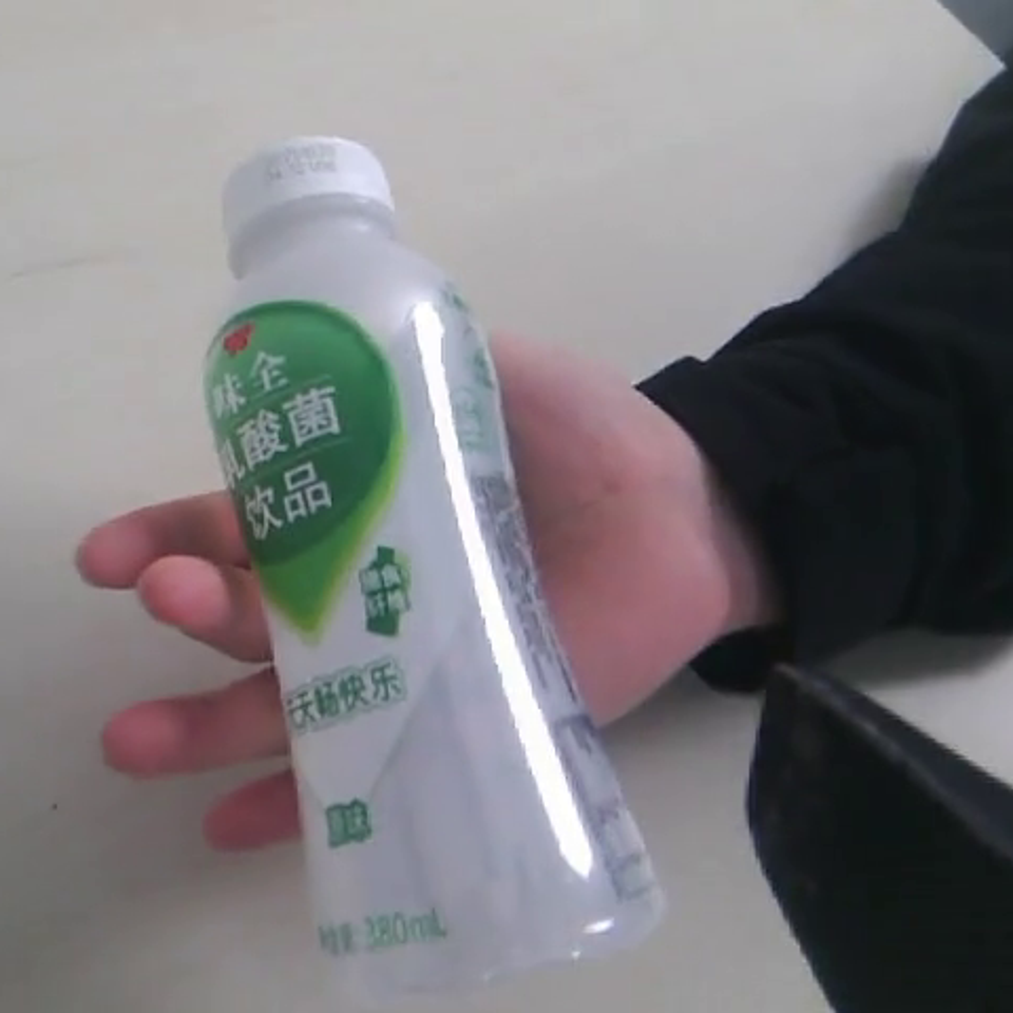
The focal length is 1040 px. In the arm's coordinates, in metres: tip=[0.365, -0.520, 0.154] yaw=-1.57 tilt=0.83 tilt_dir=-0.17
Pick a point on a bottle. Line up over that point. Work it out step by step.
Bottle: pixel (475, 853)
Going straight down, the gripper lands at: (296, 812)
Offset right in the image ≈ 0.025 m
Offset up in the image ≈ -0.008 m
Image right, in the arm's axes = (cos(yaw), sin(yaw)) = (cos(-1.57), sin(-1.57)) = (0.001, -1.000)
Image up, in the arm's axes = (-sin(yaw), cos(yaw)) = (1.000, 0.001)
Move = offset right × image right + offset up × image up = 0.025 × (0.001, -1.000) + (-0.008) × (1.000, 0.001) = (-0.008, -0.025) m
Target = tip + move = (0.365, -0.520) + (-0.008, -0.025) = (0.357, -0.545) m
Distance to move = √((-0.008)² + (-0.025)²) = 0.026 m
Lined up before moving (within 0.02 m)? 0.026 ≥ 0.02, so no
